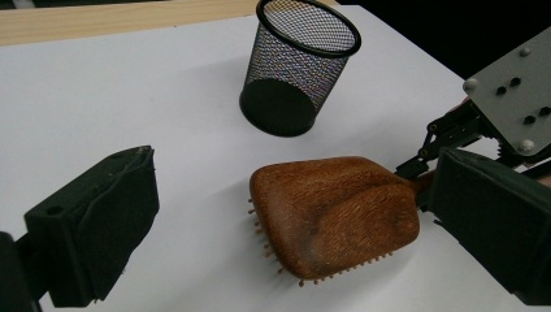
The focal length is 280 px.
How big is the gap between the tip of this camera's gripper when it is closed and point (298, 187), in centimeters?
7.3

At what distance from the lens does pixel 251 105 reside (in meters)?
0.27

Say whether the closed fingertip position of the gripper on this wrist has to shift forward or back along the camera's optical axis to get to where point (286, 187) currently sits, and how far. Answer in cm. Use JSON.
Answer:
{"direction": "forward", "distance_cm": 6.7}

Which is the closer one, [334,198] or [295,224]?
[295,224]

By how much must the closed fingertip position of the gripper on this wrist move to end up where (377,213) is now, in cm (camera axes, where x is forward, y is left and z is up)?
(8.6, -6.2, -3.8)

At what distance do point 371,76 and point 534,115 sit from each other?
0.851 feet

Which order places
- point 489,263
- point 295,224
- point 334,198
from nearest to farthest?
point 489,263
point 295,224
point 334,198

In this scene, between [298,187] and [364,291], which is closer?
[298,187]

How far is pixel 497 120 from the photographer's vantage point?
0.17 m

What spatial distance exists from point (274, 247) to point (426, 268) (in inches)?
6.01

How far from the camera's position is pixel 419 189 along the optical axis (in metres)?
0.25

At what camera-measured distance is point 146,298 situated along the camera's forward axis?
6.60 inches

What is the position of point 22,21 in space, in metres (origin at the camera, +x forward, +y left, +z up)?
(0.310, 0.279, 0.149)

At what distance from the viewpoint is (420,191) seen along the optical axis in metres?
0.24

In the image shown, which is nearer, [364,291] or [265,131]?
[364,291]

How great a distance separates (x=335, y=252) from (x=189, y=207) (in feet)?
0.36

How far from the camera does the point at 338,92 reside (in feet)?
1.17

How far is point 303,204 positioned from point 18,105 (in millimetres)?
237

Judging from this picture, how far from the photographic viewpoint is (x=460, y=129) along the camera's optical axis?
22.1cm

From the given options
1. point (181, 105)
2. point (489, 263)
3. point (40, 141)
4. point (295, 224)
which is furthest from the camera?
point (181, 105)

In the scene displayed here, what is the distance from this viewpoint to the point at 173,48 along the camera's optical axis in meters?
0.32

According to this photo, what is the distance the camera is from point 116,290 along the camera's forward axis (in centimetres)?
16.6

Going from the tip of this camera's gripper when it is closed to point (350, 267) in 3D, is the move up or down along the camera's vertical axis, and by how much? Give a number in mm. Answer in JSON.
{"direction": "down", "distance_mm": 66}

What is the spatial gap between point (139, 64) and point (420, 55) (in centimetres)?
45.0

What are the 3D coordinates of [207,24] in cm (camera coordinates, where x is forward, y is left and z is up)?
(37.1, 9.0, 17.5)

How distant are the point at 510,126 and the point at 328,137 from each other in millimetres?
157

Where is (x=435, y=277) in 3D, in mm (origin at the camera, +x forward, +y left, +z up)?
(231, -133, -100)
